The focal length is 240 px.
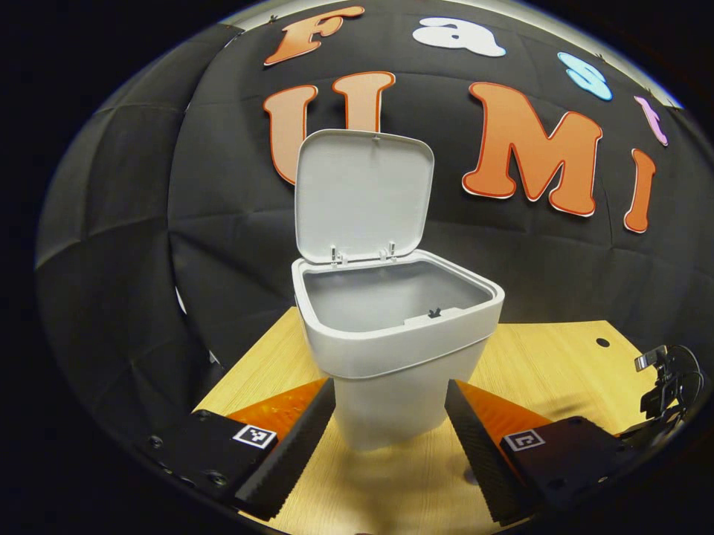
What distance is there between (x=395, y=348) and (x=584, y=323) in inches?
34.05

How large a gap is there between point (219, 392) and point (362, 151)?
0.578m

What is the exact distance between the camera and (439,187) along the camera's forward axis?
18.04 inches

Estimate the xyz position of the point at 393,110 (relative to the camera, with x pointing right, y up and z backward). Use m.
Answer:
(0.061, 0.374, -0.393)

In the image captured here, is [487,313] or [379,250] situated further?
[379,250]

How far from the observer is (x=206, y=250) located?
0.611m

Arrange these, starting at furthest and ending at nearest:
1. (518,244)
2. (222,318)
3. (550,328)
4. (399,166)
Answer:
(222,318), (550,328), (518,244), (399,166)

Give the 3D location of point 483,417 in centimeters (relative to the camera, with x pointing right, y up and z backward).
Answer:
(5.7, -8.2, -8.0)

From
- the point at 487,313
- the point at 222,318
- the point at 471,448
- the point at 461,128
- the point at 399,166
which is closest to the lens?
the point at 471,448

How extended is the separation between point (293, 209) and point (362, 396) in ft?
1.645

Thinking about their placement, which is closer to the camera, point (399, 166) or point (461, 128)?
point (399, 166)

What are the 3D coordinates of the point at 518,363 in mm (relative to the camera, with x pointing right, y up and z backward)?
(393, -274, -449)

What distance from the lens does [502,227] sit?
46.8 cm

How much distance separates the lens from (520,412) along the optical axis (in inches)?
2.94

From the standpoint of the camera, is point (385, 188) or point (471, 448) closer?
point (471, 448)

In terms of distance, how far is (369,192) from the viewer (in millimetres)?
336

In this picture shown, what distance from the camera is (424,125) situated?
396mm

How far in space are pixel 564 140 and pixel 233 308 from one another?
1.083 meters

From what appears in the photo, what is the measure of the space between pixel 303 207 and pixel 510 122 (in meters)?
0.462

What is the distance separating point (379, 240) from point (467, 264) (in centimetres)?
28.8

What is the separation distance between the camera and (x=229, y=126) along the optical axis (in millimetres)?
474

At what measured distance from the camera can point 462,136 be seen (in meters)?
0.386

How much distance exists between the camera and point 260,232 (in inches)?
23.41
